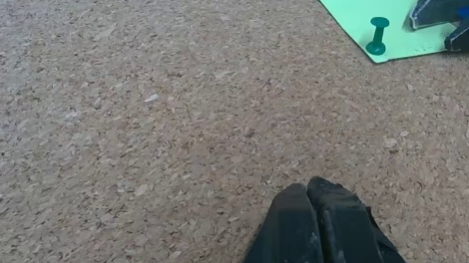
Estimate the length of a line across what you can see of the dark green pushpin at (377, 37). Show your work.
Real size ≈ 1.4 cm
Edge pixels: (375, 55), (380, 17)
Size in the image = √((380 − 375)² + (55 − 17)²) = 38 px
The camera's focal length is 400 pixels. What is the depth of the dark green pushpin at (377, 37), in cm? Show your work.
Distance = focal length × real size ÷ size in the image = 400 × 1.4 ÷ 38 = 14.7 cm
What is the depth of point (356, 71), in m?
0.144
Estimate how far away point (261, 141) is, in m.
0.119
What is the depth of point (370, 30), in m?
0.162
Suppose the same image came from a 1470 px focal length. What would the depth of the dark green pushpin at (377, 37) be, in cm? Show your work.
Distance = focal length × real size ÷ size in the image = 1470 × 1.4 ÷ 38 = 54.2 cm
